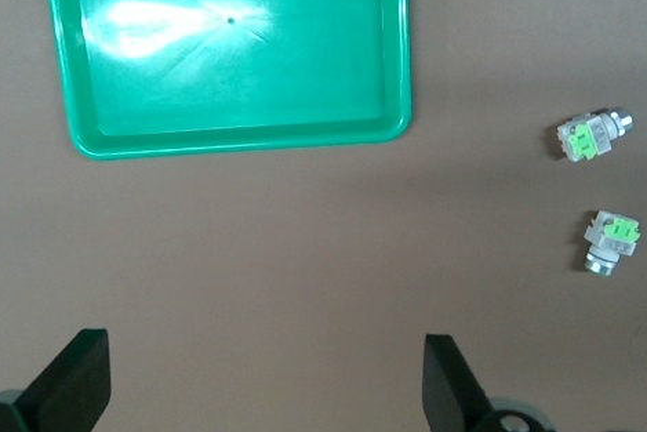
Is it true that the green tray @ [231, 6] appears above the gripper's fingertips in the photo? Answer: yes
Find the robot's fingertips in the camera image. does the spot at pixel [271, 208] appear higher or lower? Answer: higher
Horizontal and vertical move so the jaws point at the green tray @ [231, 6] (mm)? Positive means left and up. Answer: +59, +183
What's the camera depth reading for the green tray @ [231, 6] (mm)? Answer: 521
